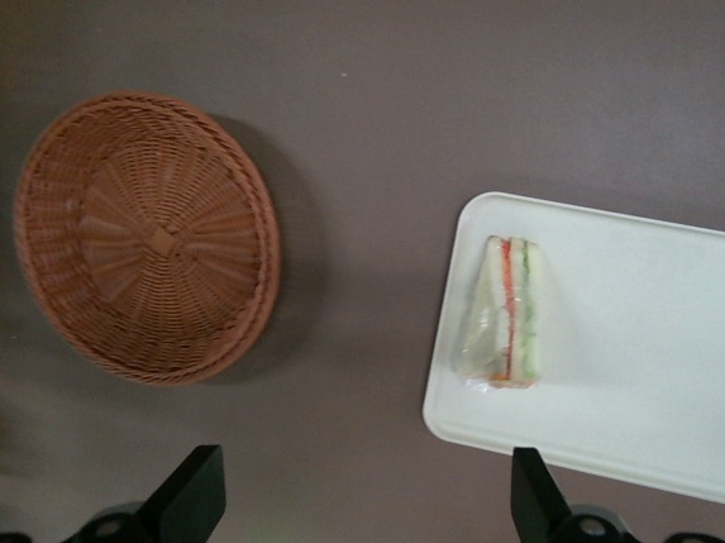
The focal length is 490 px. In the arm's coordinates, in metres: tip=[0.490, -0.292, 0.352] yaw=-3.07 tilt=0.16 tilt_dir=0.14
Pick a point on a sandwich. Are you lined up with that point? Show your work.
Sandwich: pixel (506, 315)
Where the gripper would land: (449, 287)
Error right in the picture ≈ 0.057 m
Error up in the picture ≈ -0.028 m
Picture right, in the arm's axes = (cos(yaw), sin(yaw)) = (cos(-3.07), sin(-3.07)) = (-0.997, -0.072)
Picture up, in the arm's axes = (-sin(yaw), cos(yaw)) = (0.072, -0.997)
Move = error right × picture right + error up × picture up = 0.057 × (-0.997, -0.072) + (-0.028) × (0.072, -0.997) = (-0.059, 0.024) m
Target = tip + move = (0.490, -0.292) + (-0.059, 0.024) = (0.431, -0.268) m
Length of the move = √((-0.059)² + 0.024²) = 0.064 m
Lined up (within 0.02 m)? 0.064 ≥ 0.02, so no
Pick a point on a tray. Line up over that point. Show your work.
Tray: pixel (682, 352)
Where the gripper would land: (449, 287)
Error right in the picture ≈ 0.227 m
Error up in the picture ≈ -0.061 m
Picture right, in the arm's axes = (cos(yaw), sin(yaw)) = (cos(-3.07), sin(-3.07)) = (-0.997, -0.072)
Picture up, in the arm's axes = (-sin(yaw), cos(yaw)) = (0.072, -0.997)
Move = error right × picture right + error up × picture up = 0.227 × (-0.997, -0.072) + (-0.061) × (0.072, -0.997) = (-0.231, 0.044) m
Target = tip + move = (0.490, -0.292) + (-0.231, 0.044) = (0.259, -0.248) m
Length of the move = √((-0.231)² + 0.044²) = 0.235 m
Already lined up (within 0.02 m)? 0.235 ≥ 0.02, so no
